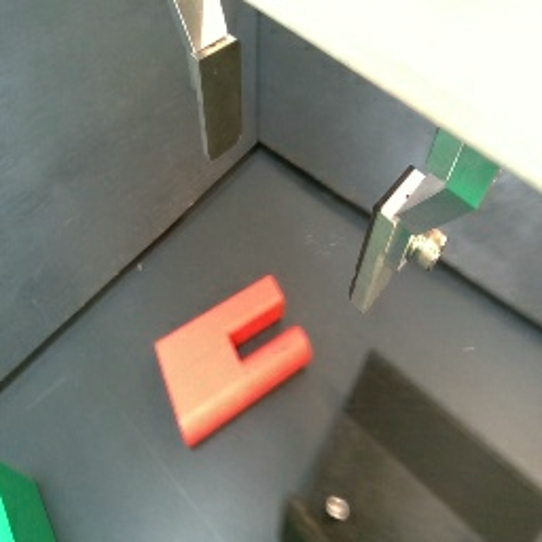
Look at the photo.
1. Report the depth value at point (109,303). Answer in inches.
Around 11.5 in.
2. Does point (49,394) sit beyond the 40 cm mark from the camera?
nope
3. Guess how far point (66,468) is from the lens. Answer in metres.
It's roughly 0.226 m from the lens.
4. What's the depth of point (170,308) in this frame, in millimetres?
Maybe 289 mm.
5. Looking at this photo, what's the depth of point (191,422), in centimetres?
Somewhere near 21.9 cm.
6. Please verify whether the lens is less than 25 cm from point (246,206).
nope
